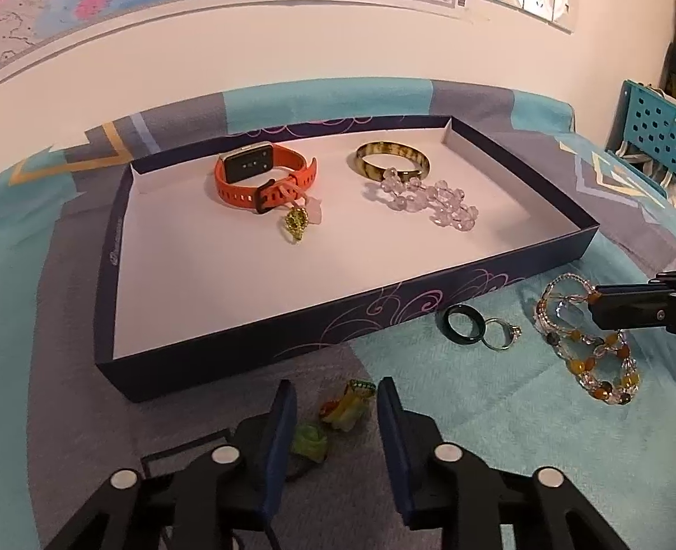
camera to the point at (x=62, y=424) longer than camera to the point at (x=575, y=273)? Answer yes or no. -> No
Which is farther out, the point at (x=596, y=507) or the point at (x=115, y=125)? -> point at (x=115, y=125)
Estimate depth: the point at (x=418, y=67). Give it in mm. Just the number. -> 372
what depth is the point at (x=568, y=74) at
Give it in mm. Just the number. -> 464
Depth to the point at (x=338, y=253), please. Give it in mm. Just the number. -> 191
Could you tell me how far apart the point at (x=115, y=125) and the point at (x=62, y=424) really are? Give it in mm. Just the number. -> 274
